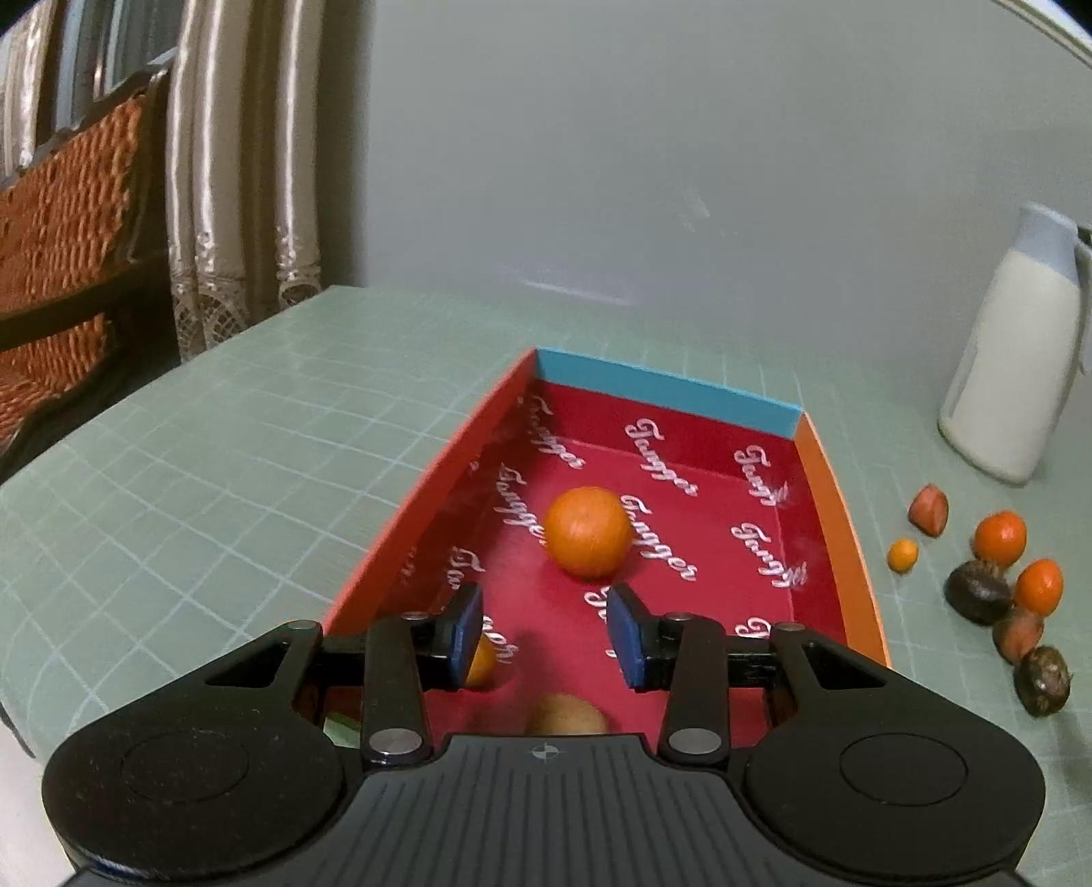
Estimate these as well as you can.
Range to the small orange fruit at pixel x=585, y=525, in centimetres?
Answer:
about 20.4 centimetres
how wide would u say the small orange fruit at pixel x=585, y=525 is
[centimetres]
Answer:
about 3.7 centimetres
